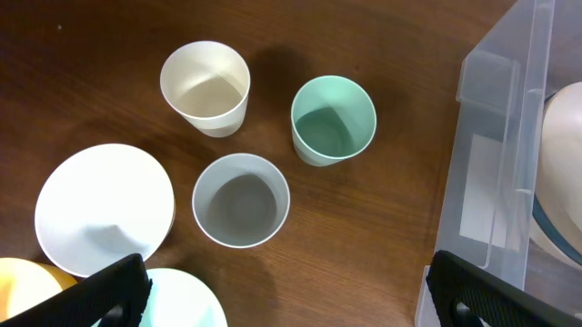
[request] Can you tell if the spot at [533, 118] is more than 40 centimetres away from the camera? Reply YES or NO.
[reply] NO
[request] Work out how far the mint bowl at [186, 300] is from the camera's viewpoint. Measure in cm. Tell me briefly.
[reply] Its depth is about 29.5 centimetres.
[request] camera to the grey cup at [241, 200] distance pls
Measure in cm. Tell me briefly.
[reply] Depth: 32.0 centimetres.
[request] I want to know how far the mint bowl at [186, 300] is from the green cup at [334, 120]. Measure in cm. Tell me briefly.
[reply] Close to 24.5 centimetres.
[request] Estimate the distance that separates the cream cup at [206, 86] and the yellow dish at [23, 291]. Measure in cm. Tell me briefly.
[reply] Estimated: 26.5 centimetres.
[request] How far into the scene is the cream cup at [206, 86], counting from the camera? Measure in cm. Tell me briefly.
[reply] I'd estimate 31.8 centimetres.
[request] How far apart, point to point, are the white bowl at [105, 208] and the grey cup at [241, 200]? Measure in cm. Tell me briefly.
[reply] That's roughly 14.2 centimetres.
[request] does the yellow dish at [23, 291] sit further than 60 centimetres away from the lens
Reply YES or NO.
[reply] NO
